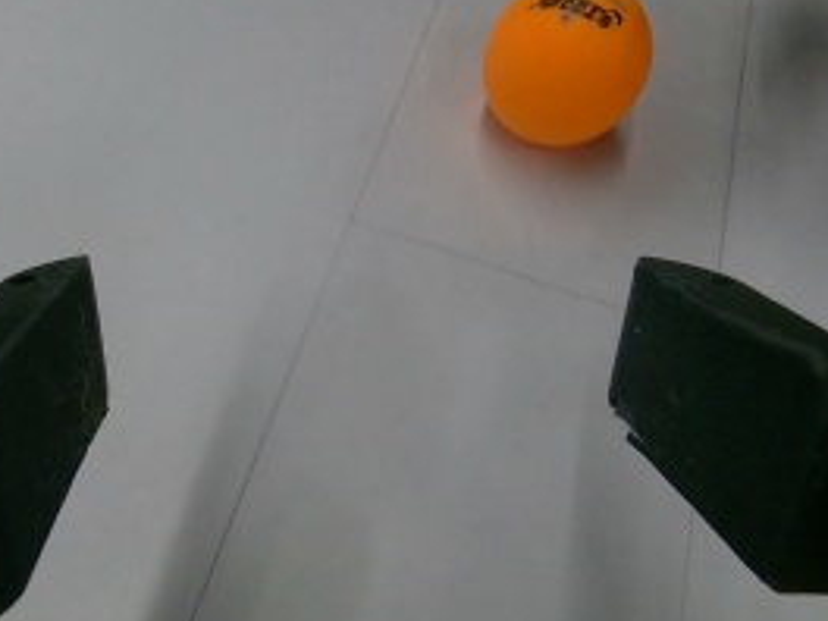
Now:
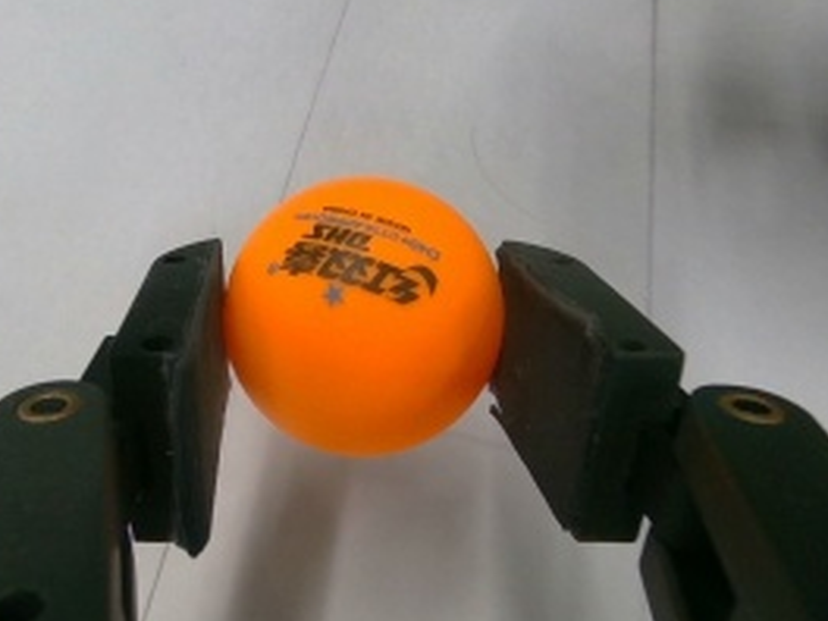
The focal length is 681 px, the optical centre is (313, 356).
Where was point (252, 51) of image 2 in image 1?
out of view
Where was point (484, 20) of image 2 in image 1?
out of view
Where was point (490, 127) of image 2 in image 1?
hidden
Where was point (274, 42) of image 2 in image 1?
out of view
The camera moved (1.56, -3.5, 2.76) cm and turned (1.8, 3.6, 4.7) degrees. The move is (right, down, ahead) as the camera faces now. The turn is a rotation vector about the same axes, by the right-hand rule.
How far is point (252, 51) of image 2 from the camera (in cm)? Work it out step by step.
Same point in image 1: out of view, so can't triangulate
Depth ≈ 19.3 cm
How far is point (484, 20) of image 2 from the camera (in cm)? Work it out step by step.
Same point in image 1: out of view, so can't triangulate
Depth ≈ 20.6 cm
